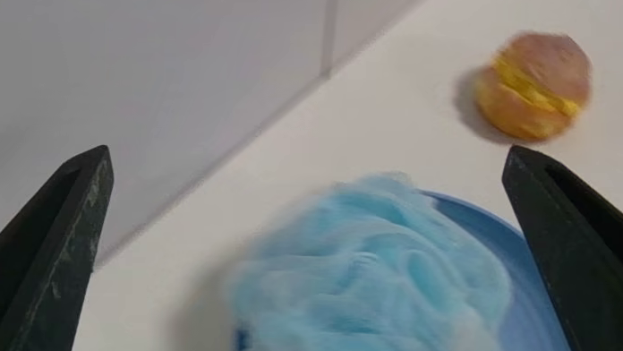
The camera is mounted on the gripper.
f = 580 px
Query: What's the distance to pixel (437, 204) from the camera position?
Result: From the lens, pixel (437, 204) is about 37.8 cm away.
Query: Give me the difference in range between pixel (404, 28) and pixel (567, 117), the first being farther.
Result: Behind pixel (567, 117), at a greater camera distance, sits pixel (404, 28), by 8.5 cm.
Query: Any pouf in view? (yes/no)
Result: Yes.
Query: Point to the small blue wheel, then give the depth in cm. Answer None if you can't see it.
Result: None
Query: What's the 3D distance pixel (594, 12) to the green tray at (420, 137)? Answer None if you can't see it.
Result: None
